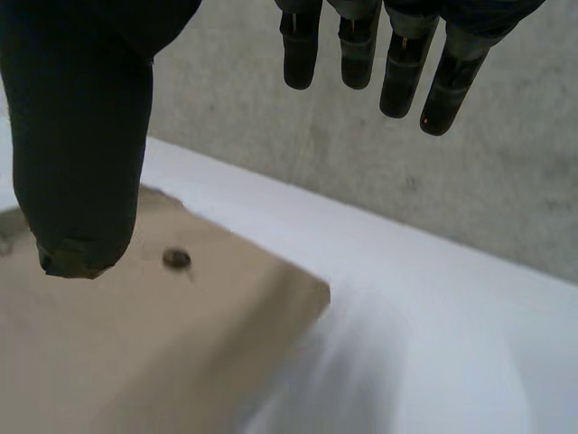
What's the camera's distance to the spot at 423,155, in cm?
Close to 58.6 cm.
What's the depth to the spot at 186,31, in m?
Around 0.706 m.
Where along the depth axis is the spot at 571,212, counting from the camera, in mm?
Close to 522 mm.
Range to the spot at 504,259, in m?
Depth: 0.575 m.
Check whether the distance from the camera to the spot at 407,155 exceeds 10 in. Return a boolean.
true
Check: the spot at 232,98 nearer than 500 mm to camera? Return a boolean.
false
